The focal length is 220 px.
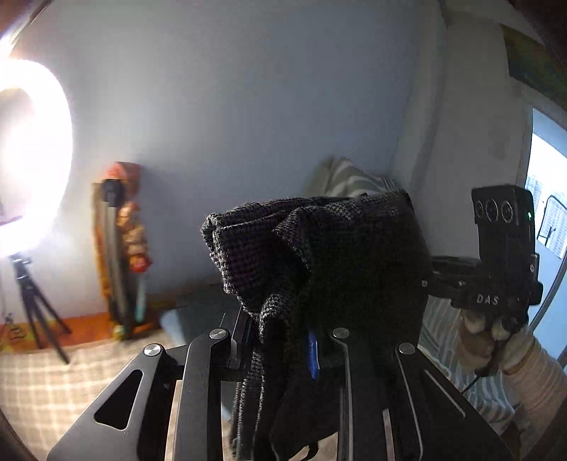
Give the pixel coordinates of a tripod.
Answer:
(32, 301)

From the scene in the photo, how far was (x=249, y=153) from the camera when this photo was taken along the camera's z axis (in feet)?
1.385

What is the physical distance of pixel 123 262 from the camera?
27.5 centimetres

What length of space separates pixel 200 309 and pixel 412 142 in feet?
3.601

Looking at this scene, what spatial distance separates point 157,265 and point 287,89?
1.513 ft

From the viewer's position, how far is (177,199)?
360 millimetres

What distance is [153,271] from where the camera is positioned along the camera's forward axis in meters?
0.382

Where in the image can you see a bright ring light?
(38, 157)

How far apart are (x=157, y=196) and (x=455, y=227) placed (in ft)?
4.165

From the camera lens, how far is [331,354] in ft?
0.239

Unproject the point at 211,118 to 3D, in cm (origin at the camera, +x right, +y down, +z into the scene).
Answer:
(-11.9, -20.3, 33.2)

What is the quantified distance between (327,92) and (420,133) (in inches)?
26.07

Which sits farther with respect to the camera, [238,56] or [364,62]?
[364,62]

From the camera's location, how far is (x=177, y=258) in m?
0.413

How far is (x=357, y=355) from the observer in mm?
67

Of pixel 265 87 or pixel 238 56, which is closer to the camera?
pixel 238 56

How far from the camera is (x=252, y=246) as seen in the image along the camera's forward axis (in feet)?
0.326

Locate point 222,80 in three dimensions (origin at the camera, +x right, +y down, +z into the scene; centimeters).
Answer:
(-10.0, -27.0, 30.3)

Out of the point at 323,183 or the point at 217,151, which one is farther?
the point at 323,183

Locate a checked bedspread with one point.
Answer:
(53, 382)
